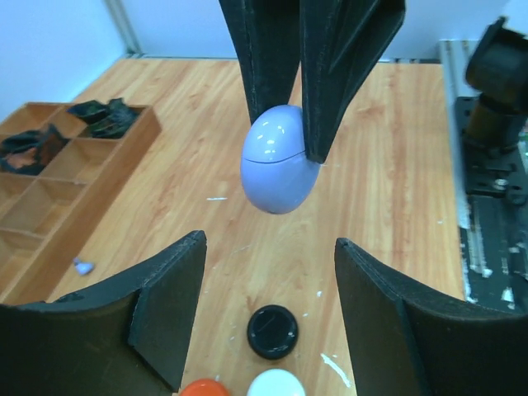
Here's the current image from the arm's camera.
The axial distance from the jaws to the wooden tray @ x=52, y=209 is 19.2 centimetres.
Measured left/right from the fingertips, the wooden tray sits 31.1 centimetres left.
